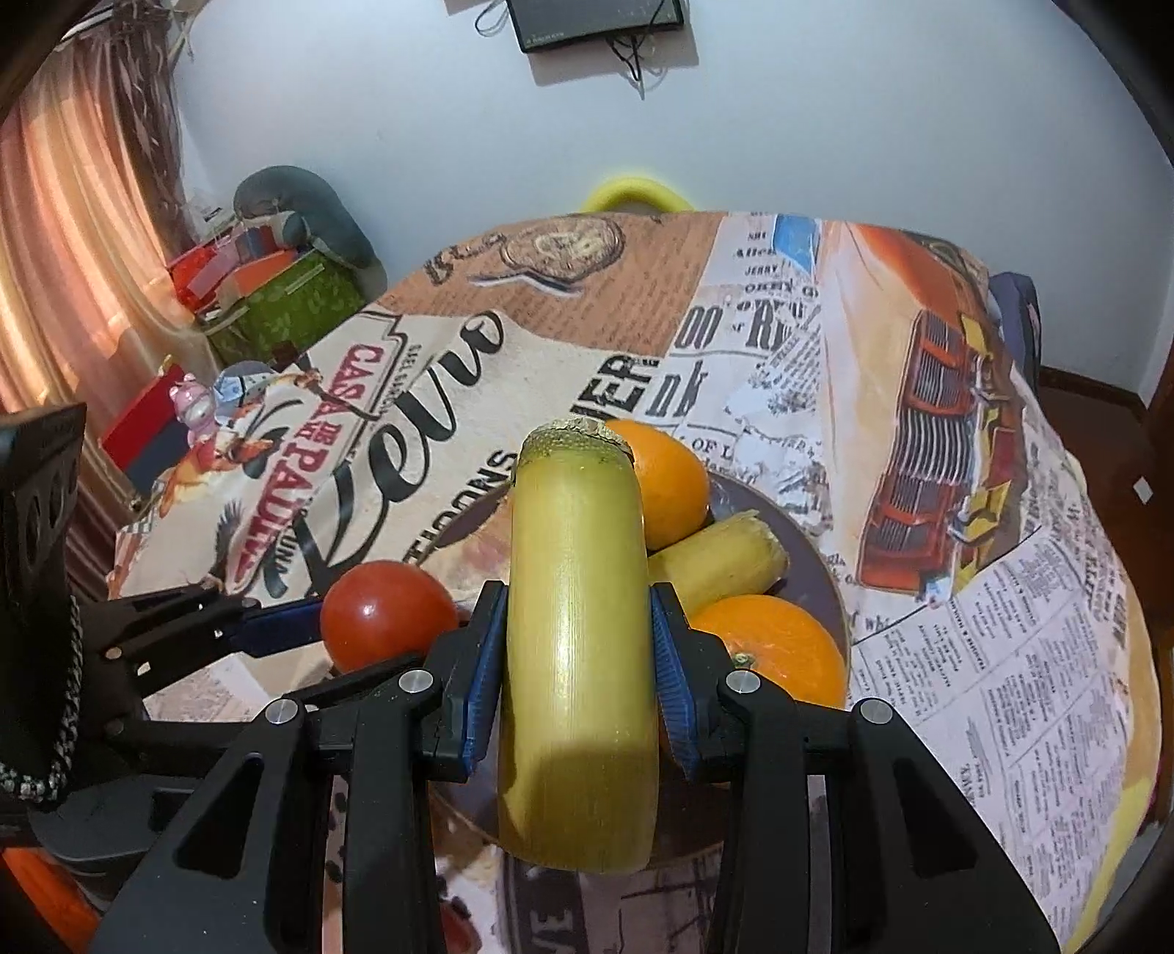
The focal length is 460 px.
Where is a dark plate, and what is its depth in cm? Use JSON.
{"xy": [690, 813], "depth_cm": 12.2}
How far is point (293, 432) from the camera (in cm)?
32.1
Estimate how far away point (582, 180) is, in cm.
101.2
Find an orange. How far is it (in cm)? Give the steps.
Position in the image: (674, 481)
Edges: (649, 425), (685, 536)
Span in pixels = √((685 - 649)² + (536 - 425)²) = 117 px
Actual span ≈ 4.8 cm
Distance = focal length × actual span / span in pixels = 460 × 4.8 / 117 = 18.9 cm
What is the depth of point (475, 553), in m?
0.198
